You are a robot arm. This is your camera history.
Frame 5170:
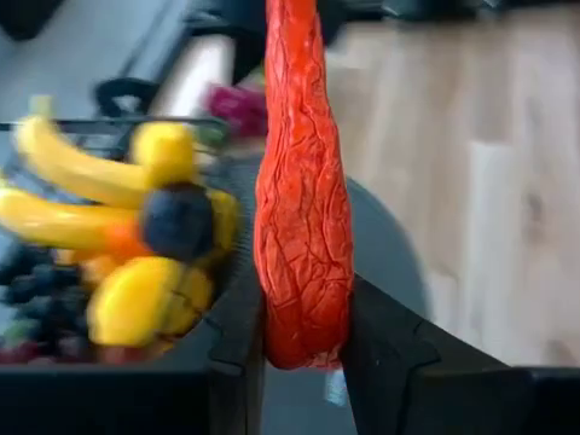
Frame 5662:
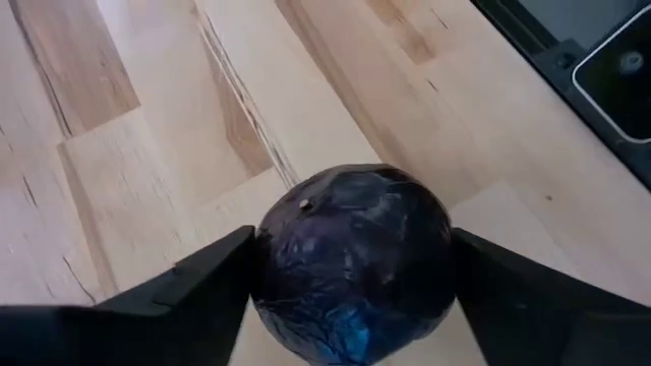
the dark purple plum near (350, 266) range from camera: 8 cm.
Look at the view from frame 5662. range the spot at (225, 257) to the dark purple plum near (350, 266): 3 cm.
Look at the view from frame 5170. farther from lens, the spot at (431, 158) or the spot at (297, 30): The spot at (431, 158).
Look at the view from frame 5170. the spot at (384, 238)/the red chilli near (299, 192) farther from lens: The spot at (384, 238).
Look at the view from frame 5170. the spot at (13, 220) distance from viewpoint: 31 cm.
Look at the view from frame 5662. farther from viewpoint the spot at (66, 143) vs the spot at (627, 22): The spot at (66, 143).
